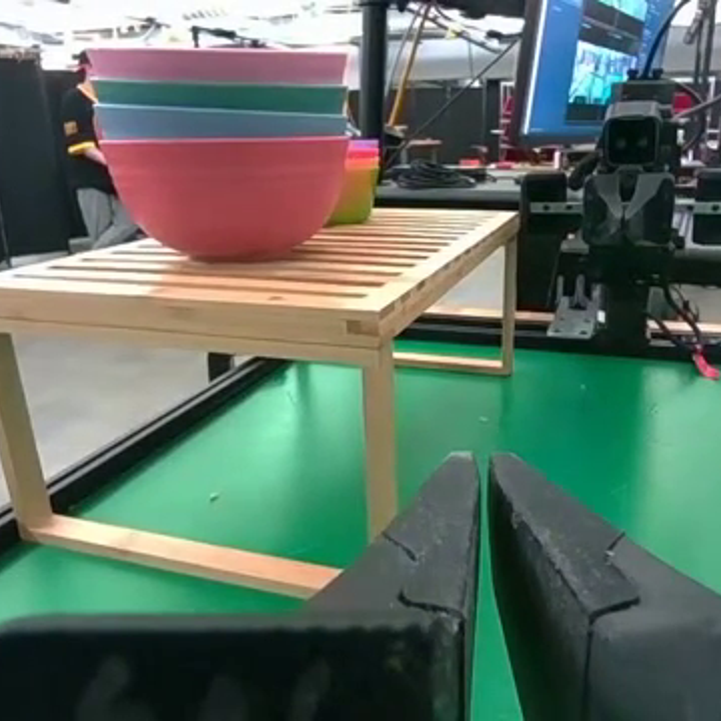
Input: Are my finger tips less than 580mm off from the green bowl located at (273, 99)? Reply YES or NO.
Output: YES
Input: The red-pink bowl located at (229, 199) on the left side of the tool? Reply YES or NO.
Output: YES
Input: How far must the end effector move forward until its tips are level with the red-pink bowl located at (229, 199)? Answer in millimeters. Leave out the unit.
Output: 263
